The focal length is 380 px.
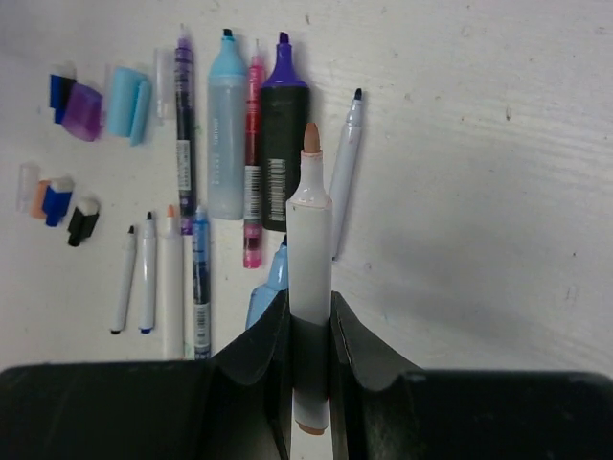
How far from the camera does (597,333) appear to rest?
157 millimetres

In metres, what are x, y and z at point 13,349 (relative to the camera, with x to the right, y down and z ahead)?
(-0.290, 0.109, 0.360)

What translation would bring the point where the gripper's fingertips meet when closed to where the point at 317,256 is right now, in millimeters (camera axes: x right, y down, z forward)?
(2, -12, -48)

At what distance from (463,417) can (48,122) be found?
0.35m

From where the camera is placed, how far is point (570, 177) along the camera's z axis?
0.15 metres

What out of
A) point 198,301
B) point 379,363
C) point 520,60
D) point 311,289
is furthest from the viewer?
point 198,301

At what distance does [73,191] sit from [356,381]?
298 millimetres

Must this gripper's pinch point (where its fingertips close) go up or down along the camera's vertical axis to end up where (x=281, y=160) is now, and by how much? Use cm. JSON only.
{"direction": "up", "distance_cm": 5.6}

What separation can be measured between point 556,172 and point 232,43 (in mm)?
168

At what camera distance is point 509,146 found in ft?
0.52

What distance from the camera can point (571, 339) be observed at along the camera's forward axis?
0.529ft

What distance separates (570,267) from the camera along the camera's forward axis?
157 mm

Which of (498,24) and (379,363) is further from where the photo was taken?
(498,24)

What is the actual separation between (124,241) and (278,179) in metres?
0.14

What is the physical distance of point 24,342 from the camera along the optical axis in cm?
35.0

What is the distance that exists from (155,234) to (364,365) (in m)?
0.21

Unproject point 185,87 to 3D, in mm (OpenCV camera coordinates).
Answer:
(-75, -86, 218)

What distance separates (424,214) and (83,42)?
25.4 centimetres

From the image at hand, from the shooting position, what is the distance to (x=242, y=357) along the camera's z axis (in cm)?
8.2

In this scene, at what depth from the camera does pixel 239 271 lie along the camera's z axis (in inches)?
9.04

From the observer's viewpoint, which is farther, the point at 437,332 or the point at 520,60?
the point at 437,332

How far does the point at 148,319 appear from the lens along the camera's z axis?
0.862 ft

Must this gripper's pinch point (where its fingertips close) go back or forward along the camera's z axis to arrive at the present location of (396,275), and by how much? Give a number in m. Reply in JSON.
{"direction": "forward", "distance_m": 0.040}

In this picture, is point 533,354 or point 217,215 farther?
point 217,215

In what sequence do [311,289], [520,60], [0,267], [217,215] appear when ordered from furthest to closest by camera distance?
[0,267], [217,215], [520,60], [311,289]

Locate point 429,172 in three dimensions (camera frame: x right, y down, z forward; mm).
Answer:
(54, -30, 175)

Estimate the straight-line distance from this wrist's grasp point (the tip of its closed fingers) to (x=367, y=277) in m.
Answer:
0.06
